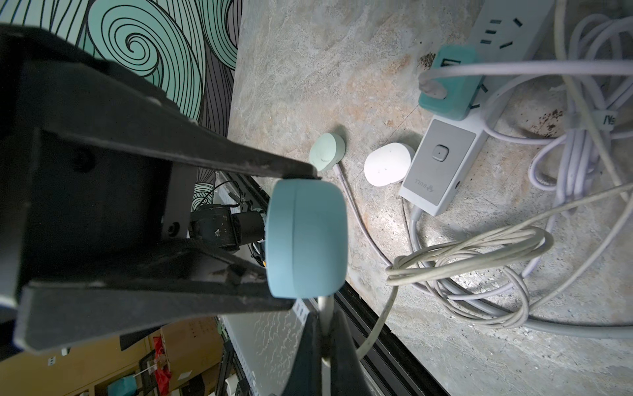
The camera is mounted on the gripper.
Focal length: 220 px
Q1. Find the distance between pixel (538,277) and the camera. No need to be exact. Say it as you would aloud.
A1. Eighteen centimetres.

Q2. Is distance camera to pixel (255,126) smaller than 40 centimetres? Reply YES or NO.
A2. NO.

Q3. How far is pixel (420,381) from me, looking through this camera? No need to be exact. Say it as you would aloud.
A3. Twenty-six centimetres.

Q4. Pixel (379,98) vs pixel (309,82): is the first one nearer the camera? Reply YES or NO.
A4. YES.

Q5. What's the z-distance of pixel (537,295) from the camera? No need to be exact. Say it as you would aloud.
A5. Nineteen centimetres.

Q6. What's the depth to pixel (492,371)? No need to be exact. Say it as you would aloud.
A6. Twenty-one centimetres.

